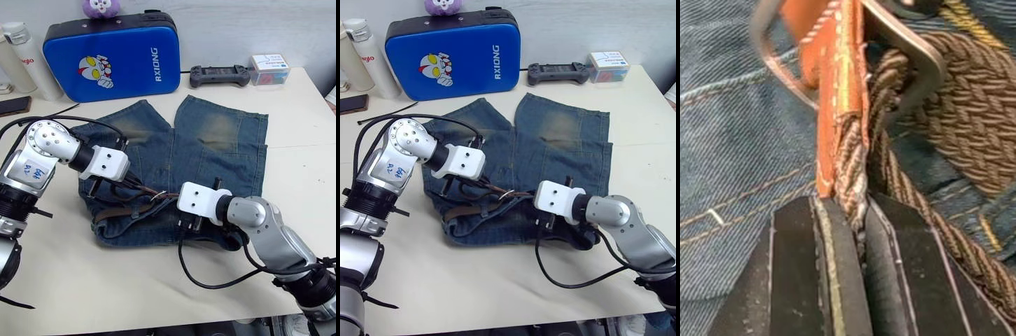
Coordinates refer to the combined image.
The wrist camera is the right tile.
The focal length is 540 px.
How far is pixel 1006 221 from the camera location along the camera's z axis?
0.12 metres

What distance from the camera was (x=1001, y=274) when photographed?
9.8 cm

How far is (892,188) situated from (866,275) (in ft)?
0.08

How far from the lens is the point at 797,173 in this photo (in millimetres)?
150

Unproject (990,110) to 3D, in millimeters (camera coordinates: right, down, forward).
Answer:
(30, -12, 116)

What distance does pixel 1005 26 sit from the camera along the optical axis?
12.0 cm

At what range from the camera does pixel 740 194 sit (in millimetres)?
151

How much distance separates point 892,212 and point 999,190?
0.05 meters

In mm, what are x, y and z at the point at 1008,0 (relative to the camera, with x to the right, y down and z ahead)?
(34, -35, 117)

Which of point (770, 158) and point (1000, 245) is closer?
point (1000, 245)

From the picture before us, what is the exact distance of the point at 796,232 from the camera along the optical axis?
76 mm

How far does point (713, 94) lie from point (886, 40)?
0.239 ft

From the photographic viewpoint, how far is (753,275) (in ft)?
0.23

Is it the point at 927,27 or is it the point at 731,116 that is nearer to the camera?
the point at 927,27

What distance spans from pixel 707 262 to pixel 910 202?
0.08 meters

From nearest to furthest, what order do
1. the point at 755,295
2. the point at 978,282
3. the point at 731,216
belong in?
the point at 755,295
the point at 978,282
the point at 731,216

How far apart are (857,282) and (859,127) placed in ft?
0.10

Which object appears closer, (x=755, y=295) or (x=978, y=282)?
(x=755, y=295)

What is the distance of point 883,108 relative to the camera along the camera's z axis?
0.339ft

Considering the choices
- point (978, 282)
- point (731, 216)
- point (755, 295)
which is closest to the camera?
point (755, 295)

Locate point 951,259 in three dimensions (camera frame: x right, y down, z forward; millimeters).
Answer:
(14, 12, 72)

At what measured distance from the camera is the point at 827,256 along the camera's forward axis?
0.238 feet

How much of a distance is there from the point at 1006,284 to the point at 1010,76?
43mm
